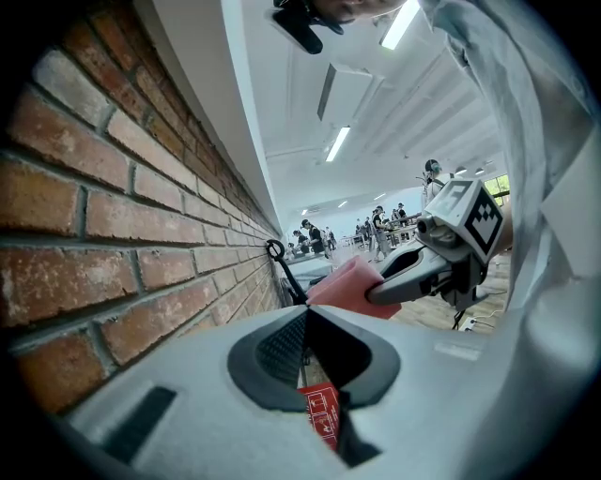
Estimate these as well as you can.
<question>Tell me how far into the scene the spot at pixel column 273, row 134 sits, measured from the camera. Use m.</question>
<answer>2.269 meters</answer>
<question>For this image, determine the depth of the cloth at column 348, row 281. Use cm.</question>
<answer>16.2 centimeters</answer>
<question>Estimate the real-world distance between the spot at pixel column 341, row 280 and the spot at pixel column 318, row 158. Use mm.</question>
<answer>3645 millimeters</answer>
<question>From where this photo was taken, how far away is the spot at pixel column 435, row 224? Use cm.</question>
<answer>14.4 centimeters</answer>
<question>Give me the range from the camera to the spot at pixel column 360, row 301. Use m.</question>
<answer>0.166 meters</answer>
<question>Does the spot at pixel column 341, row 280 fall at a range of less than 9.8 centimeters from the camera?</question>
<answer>no</answer>
